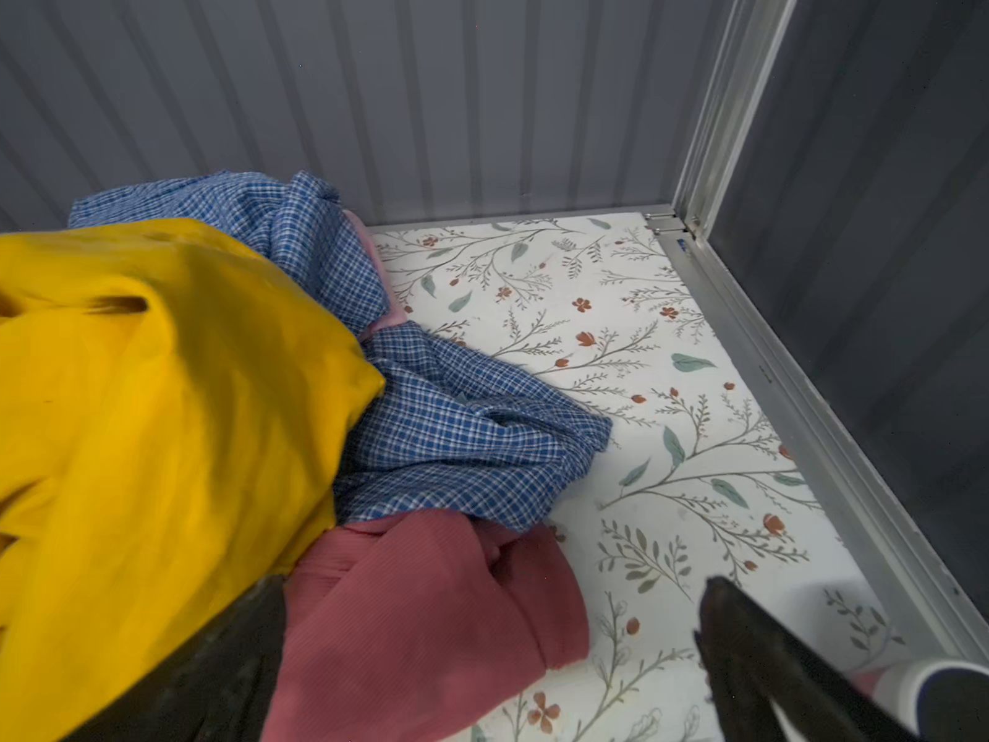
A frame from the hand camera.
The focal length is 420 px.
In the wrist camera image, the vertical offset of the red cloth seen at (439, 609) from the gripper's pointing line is 0.08 m down.
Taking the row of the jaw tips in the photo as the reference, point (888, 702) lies below it.
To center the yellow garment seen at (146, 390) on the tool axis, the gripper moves 0.10 m to the left and 0.03 m up.
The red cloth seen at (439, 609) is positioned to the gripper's left.
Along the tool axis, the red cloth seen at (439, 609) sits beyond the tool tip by 0.05 m.
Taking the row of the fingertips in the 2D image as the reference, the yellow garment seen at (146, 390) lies above it.
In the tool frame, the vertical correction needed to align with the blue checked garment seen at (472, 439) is 0.04 m down.
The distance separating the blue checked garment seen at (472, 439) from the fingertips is 0.12 m.
